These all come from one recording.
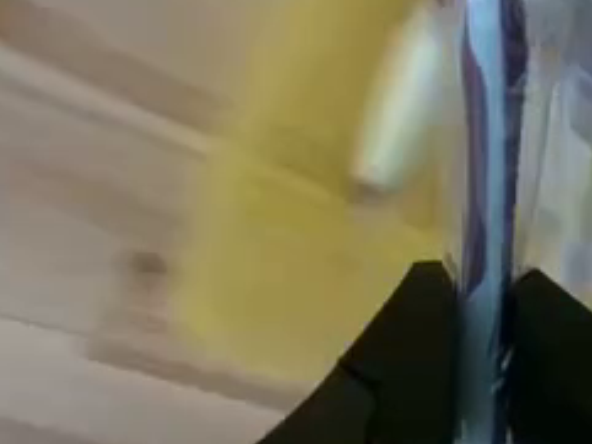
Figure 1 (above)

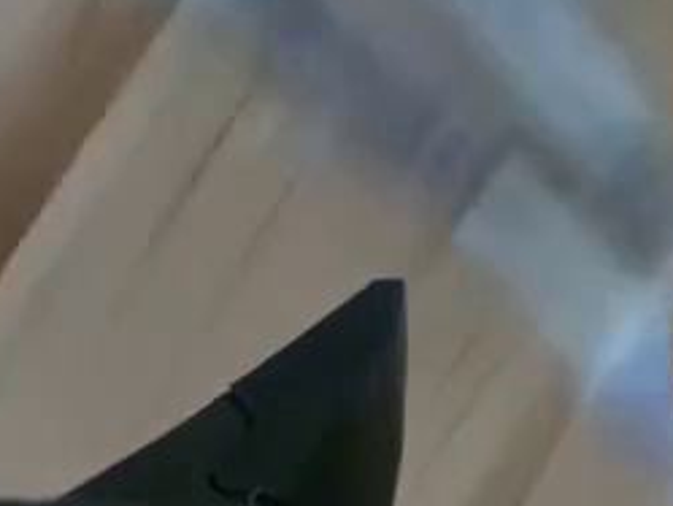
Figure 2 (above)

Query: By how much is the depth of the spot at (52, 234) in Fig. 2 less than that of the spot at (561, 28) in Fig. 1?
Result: 8.8 cm
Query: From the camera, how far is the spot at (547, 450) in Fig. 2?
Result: 17.0 cm
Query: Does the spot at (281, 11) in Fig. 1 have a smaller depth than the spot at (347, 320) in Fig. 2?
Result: no
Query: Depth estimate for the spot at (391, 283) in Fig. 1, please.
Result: 28.7 cm
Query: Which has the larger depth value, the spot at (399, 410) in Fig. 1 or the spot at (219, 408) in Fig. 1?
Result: the spot at (219, 408) in Fig. 1
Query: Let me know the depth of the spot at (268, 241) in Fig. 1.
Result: 27.2 cm
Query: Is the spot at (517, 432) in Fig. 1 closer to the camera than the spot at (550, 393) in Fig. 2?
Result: yes
